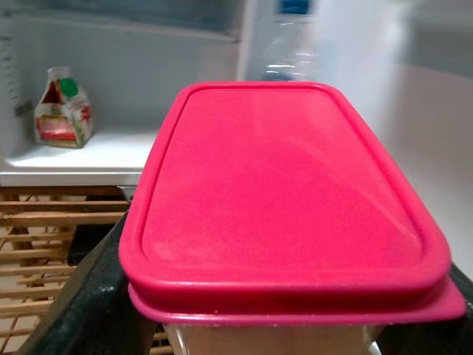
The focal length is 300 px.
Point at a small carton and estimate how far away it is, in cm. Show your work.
Position in the image: (63, 115)
Edge pixels: (63, 66), (63, 147)
Apparent span = 147 − 66 = 81 px
Physical span ≈ 12.4 cm
Distance from the camera = focal length × physical span ÷ apparent span = 300 × 12.4 ÷ 81 = 45.9 cm
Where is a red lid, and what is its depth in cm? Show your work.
Position in the image: (285, 196)
Edge pixels: (131, 204), (423, 204)
Apparent span = 423 − 131 = 292 px
Physical span ≈ 6.1 cm
Distance from the camera = focal length × physical span ÷ apparent span = 300 × 6.1 ÷ 292 = 6.3 cm
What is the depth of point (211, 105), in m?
0.090
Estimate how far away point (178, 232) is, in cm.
5.8
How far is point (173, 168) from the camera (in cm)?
6.8
